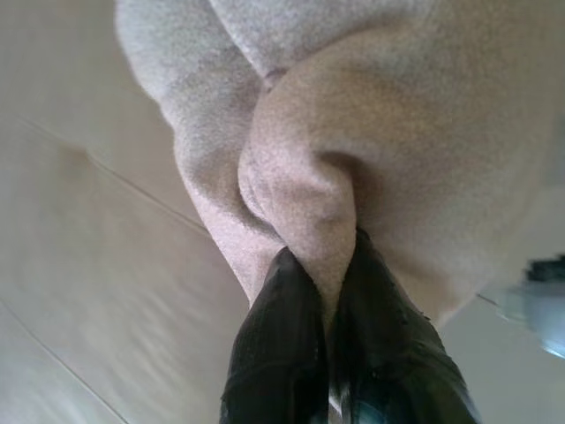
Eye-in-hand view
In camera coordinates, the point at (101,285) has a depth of 40 cm.
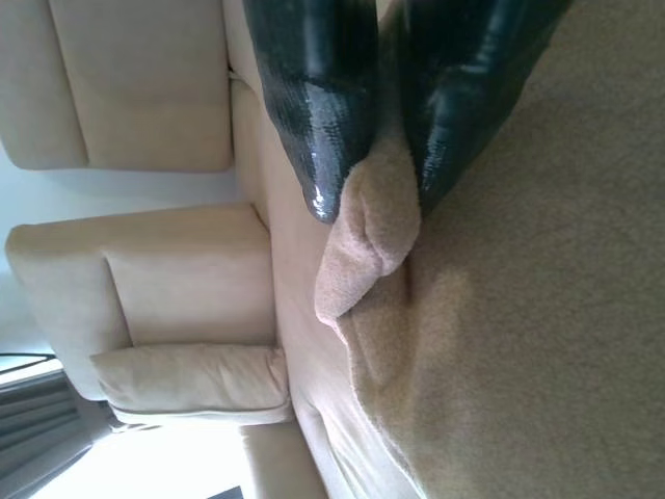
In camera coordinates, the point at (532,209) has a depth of 8 cm.
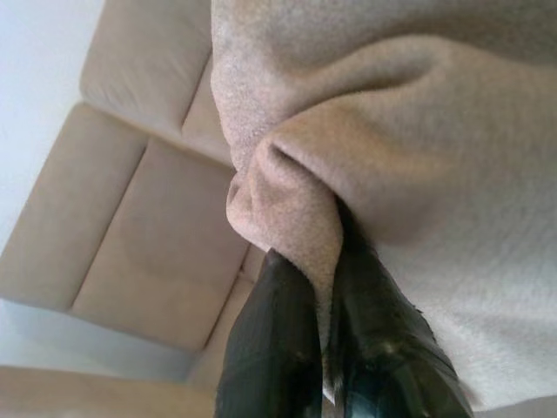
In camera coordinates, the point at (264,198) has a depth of 8 cm.
